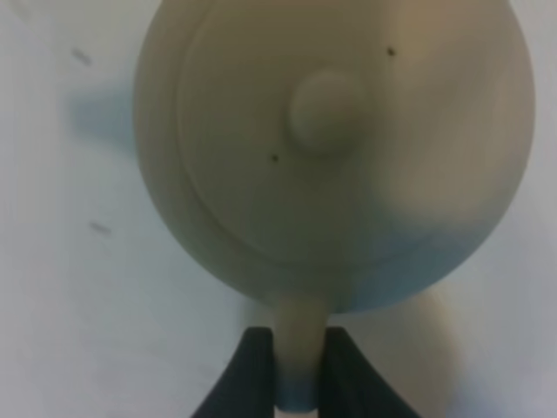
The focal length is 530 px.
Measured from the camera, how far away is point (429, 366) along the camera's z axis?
0.263m

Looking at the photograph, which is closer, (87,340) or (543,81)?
(543,81)

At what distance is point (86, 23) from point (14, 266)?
0.529 ft

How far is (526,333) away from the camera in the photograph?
0.788ft

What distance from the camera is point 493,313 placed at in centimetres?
24.1

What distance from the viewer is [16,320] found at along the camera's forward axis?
1.124 ft

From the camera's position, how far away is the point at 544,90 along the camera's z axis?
20.0 centimetres

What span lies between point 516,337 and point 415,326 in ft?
0.145

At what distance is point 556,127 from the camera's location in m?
0.206

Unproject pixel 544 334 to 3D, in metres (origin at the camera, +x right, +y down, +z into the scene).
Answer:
(0.118, 0.057, 0.237)

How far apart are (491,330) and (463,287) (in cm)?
2.5

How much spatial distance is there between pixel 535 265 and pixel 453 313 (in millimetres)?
43

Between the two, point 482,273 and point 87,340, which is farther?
point 87,340

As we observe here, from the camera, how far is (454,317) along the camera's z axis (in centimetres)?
24.9

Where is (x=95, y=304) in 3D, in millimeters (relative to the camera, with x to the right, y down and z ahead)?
(-107, 57, 313)

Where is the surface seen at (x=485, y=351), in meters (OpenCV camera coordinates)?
(0.097, 0.068, 0.250)

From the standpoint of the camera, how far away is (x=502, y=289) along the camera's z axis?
0.235 metres

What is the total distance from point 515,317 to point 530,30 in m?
0.123

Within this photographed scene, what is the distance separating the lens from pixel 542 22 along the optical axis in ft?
0.643

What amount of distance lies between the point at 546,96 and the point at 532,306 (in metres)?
0.092
